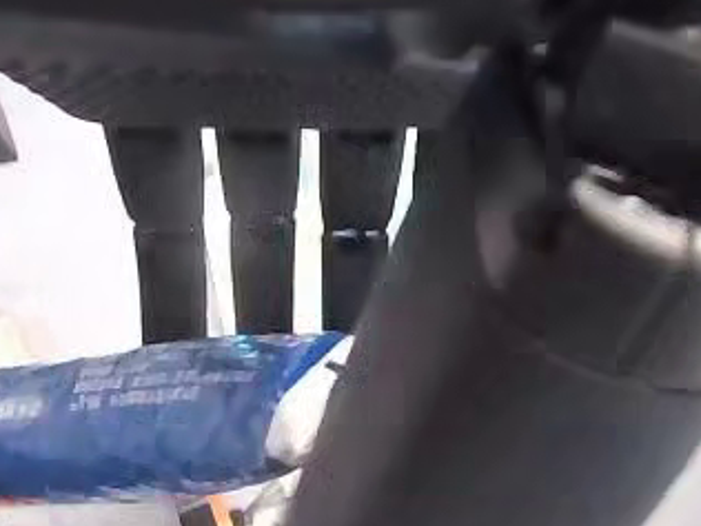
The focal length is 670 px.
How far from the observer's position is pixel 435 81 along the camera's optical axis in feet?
0.35

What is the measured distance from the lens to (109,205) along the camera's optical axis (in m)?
0.59

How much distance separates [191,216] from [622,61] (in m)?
0.11

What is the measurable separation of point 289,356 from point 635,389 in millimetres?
73

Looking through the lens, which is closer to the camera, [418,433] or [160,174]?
[418,433]

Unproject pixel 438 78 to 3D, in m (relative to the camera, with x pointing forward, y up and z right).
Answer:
(0.105, 0.027, 0.013)

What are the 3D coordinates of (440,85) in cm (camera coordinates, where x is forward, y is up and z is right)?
(10.8, 2.7, 1.4)

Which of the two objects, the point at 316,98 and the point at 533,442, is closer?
the point at 533,442

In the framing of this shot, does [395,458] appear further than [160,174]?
No

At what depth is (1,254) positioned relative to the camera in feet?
1.86

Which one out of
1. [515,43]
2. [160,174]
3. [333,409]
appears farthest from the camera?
[160,174]

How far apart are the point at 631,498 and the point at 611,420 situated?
0.01m

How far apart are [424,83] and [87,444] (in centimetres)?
9.7

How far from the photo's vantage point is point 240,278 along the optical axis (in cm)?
17.8

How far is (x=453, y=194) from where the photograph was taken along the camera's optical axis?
0.212ft

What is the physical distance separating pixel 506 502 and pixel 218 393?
0.07 meters

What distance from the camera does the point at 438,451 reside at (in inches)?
2.68

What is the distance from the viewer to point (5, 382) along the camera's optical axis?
150mm

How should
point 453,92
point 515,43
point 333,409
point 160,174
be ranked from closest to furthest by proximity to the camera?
point 515,43, point 333,409, point 453,92, point 160,174

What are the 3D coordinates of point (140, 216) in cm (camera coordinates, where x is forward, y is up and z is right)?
(14.4, 0.9, -4.4)

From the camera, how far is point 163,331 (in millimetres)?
159

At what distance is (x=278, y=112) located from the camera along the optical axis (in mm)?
111
